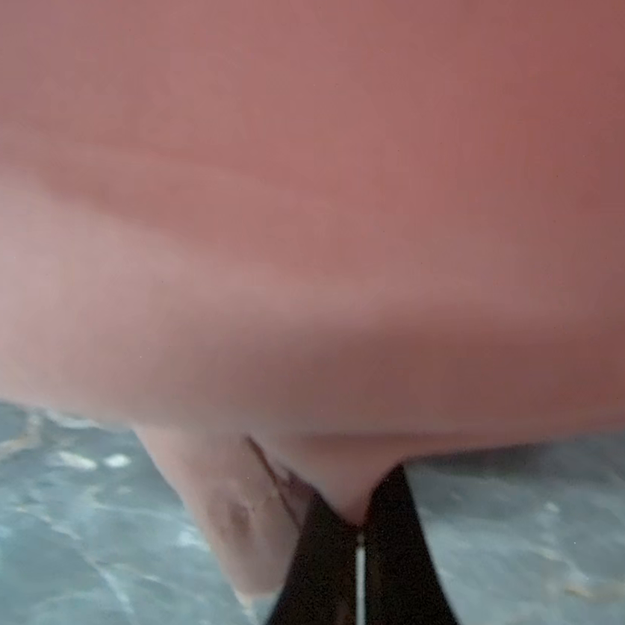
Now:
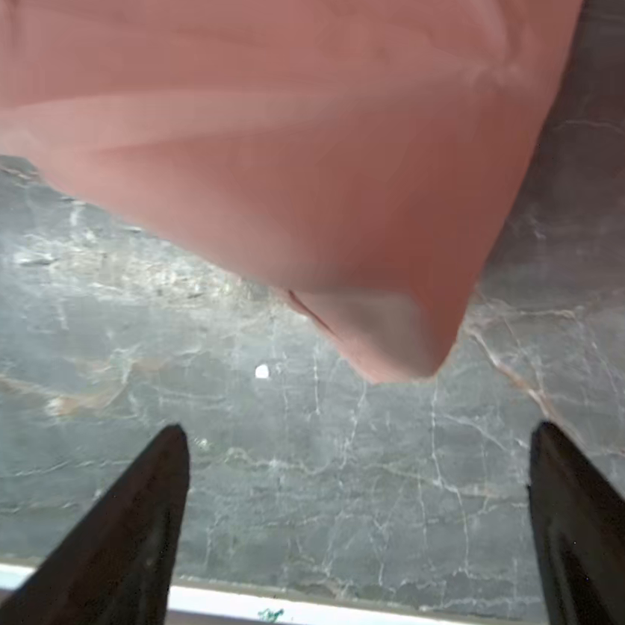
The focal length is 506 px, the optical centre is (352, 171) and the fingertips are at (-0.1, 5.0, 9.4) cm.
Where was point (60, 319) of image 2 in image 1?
[247, 605]
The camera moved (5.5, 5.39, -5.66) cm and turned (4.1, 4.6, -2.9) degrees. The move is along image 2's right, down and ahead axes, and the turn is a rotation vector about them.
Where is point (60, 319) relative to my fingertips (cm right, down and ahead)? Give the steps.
Same point in image 1: (247, 605)
Lens distortion: small
Without the rotation = (247, 605) rotated by (-4.1, -4.6, 2.9) degrees = (170, 676)
Shift in y = 676 − 319 = 357 px
Pixels from centre = 676 − 171 = 505 px
Depth = (focal length × move down − pixels from centre × move ahead) / shift = (506 × 5.39 − 505 × (-5.66)) / 357 = (2727.34 − (-2858.3)) / 357 = 5585.64 / 357 = 15.6 cm
Right of the camera ≈ -9.0 cm
Down from the camera ≈ 4.3 cm
Offset = (right, down, depth) − fingertips = (-9.0, 4.3, 15.6) − (-0.1, 5.0, 9.4) = (-8.9, -0.7, 6.2) cm
Would the fingertips close on that exact spot? no
